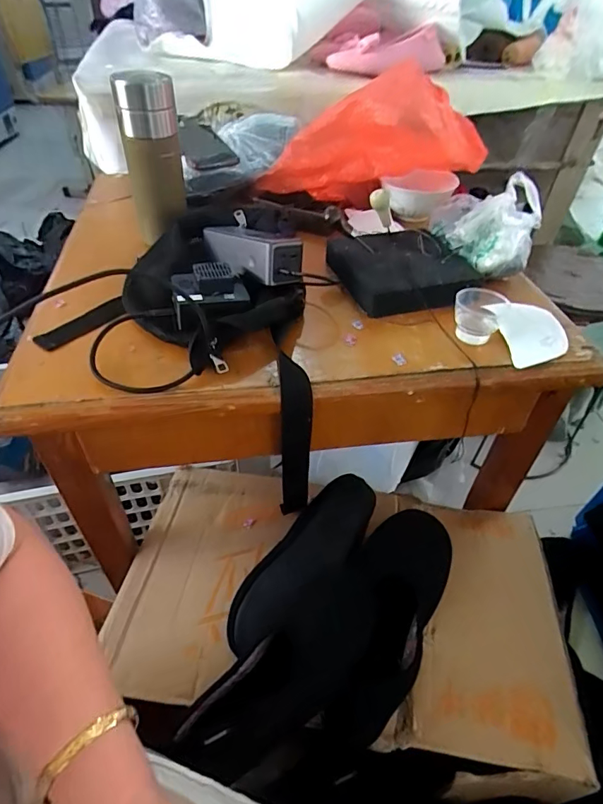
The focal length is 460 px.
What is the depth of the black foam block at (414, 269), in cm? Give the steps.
Opposite edges: (338, 280), (480, 274)
True span ≈ 17.9 cm
Apparent span = √((480 - 338)² + (280 - 274)²) = 142 px
Distance from the camera = focal length · true span / apparent span = 460 · 17.9 / 142 = 58.0 cm
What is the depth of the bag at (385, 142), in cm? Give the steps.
Opposite edges: (261, 192), (435, 82)
True span ≈ 29.6 cm
Apparent span = √((435 - 261)² + (192 - 82)²) = 206 px
Distance from the camera = focal length · true span / apparent span = 460 · 29.6 / 206 = 66.1 cm
